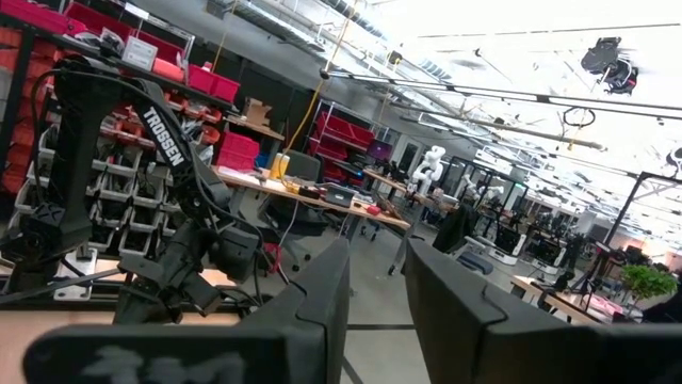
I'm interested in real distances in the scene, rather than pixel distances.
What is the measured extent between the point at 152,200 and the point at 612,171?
210.53 inches

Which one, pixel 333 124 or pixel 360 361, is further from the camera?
pixel 333 124

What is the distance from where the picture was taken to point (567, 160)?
4.829 m

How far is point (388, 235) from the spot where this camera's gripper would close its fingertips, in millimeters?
5347

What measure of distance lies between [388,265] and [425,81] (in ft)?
9.500

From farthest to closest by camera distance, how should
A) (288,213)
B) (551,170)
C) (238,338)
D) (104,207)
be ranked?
1. (551,170)
2. (288,213)
3. (104,207)
4. (238,338)

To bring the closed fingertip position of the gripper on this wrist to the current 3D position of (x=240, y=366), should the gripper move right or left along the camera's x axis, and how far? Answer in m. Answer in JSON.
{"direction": "left", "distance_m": 0.021}

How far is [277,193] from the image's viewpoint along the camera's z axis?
240.1 centimetres

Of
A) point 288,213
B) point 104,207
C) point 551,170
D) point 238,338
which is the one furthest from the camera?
point 551,170

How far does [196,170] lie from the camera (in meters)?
0.519

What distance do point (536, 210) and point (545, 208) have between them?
0.111m

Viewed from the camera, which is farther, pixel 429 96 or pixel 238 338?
pixel 429 96

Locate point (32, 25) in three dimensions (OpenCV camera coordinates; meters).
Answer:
(-1.656, -0.899, 1.825)

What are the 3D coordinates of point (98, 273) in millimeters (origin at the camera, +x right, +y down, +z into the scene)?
(-470, 153, 656)

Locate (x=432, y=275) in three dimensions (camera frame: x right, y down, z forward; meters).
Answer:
(0.021, 0.019, 0.080)

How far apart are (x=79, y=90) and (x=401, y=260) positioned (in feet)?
12.628

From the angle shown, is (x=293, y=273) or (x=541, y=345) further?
(x=293, y=273)

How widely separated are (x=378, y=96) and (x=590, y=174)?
3.225 metres

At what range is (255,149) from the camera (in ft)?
8.367

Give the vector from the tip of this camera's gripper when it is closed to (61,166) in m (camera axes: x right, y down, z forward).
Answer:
(-0.443, -0.060, 0.415)

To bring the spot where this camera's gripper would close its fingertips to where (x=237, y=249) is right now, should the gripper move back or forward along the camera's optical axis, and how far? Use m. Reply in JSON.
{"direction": "forward", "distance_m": 0.428}

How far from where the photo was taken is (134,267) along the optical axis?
1.472 ft

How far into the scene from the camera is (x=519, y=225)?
4917 millimetres

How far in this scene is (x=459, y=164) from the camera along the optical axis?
5.311m

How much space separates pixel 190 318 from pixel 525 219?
5.124 metres

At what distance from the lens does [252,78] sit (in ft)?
15.908

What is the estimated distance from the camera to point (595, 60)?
144.52 inches
